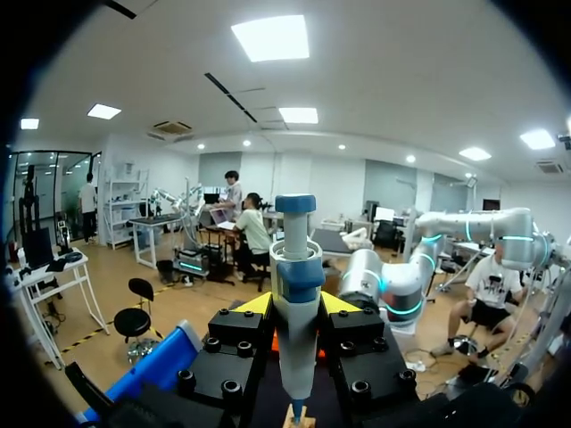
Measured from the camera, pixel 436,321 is 1.6 m away.
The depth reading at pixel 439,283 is 2.7 m.
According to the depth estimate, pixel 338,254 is 1.8 m from the camera.
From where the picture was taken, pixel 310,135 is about 3.6 m away.
